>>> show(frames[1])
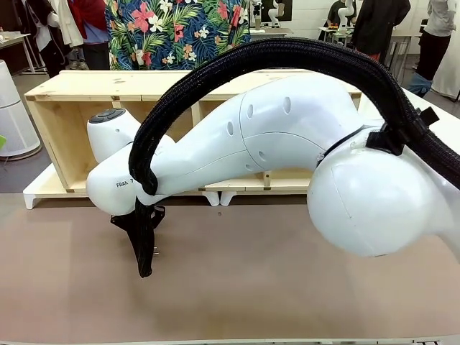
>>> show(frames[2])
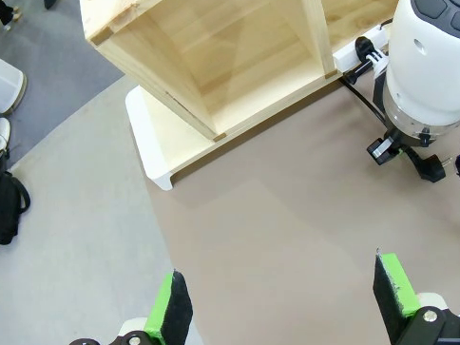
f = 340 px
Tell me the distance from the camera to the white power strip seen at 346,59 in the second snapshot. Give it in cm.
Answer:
46.6 cm
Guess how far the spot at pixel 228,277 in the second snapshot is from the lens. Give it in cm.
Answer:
51.8 cm
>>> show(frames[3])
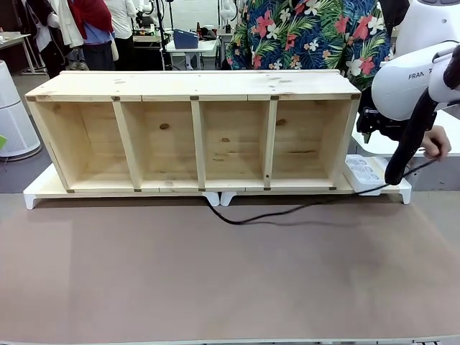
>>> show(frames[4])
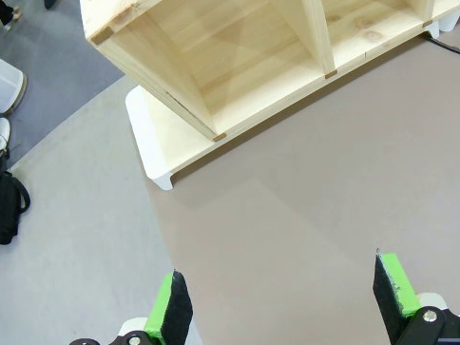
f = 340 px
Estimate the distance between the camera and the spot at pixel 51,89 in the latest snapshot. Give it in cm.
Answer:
211.8 cm
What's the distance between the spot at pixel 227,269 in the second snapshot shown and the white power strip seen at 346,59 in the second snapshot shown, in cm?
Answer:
36.6 cm
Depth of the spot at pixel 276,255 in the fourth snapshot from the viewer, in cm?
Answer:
50.2 cm
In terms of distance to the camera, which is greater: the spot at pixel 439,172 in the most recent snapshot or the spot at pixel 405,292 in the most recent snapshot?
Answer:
the spot at pixel 439,172 in the most recent snapshot
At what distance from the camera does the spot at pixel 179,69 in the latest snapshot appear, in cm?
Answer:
48.1 cm
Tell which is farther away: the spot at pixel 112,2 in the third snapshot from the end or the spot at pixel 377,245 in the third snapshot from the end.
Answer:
the spot at pixel 377,245 in the third snapshot from the end
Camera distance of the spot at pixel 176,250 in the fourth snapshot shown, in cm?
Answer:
56.0 cm
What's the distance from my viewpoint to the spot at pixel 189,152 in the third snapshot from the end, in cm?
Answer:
53.9 cm
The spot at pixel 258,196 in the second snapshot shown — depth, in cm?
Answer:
53.5 cm
